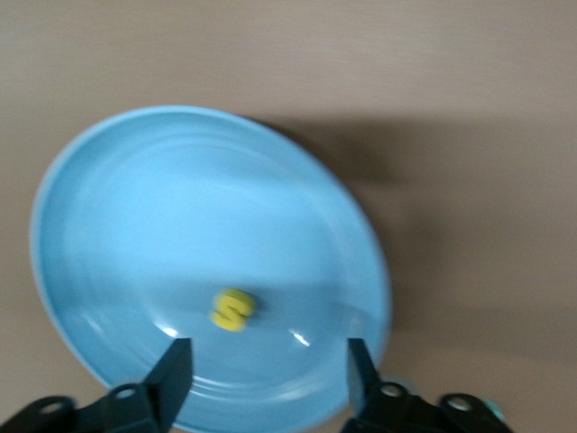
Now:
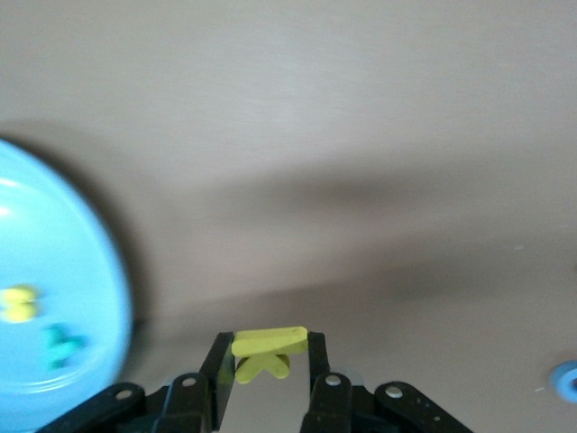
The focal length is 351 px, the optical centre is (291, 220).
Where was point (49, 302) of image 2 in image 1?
[265, 317]
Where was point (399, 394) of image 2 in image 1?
on the gripper
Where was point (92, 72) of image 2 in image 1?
[426, 94]
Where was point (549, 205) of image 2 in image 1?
out of view
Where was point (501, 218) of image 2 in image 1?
out of view
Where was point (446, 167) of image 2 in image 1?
out of view
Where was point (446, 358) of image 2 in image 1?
out of view
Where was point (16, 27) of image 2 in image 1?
[358, 15]
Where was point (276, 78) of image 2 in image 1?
out of view
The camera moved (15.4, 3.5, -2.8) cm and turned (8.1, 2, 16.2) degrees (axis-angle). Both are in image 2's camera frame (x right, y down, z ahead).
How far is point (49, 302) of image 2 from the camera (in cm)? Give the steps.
Match in image 1: (265, 317)
Lens distortion: small
Without the rotation = (265, 317) rotated by (-8.1, -2, -16.2) degrees = (288, 378)
Shift in x = 288 − 49 = 239 px
Pixels from centre = 288 − 291 = -3 px
Depth = (focal length × move right − pixels from centre × move ahead) / shift = (351 × 15.4 − (-3) × (-2.8)) / 239 = (5405.4 − 8.4) / 239 = 5397 / 239 = 22.6 cm
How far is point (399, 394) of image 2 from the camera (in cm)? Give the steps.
Match in image 1: it moves with the camera, so can't triangulate
Depth by eye ≈ 10.6 cm
